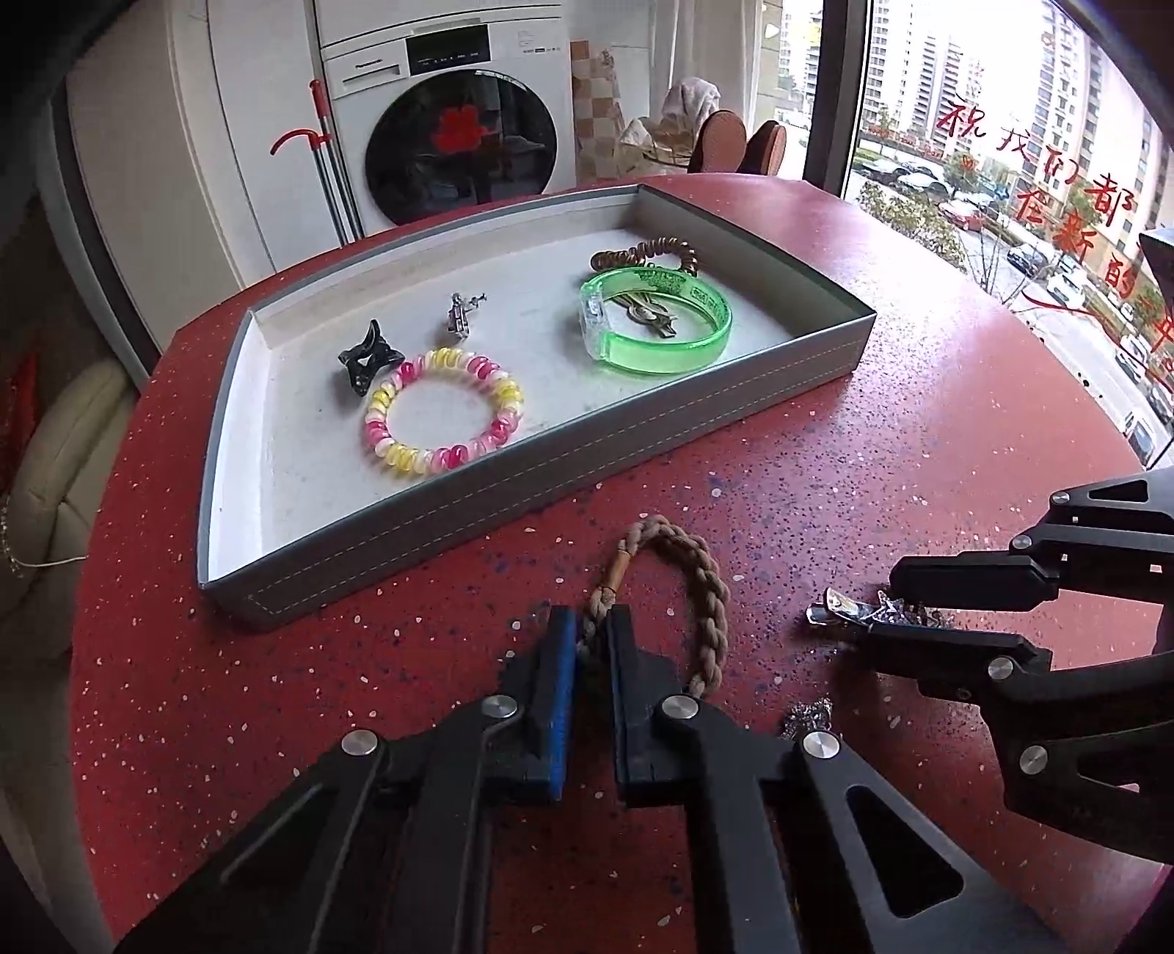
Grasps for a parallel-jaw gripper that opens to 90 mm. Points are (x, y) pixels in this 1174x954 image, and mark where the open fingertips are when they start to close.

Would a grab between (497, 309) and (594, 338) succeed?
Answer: No

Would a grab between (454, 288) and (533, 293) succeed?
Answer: No

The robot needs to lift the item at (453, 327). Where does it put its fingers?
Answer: [[435, 325], [494, 329]]

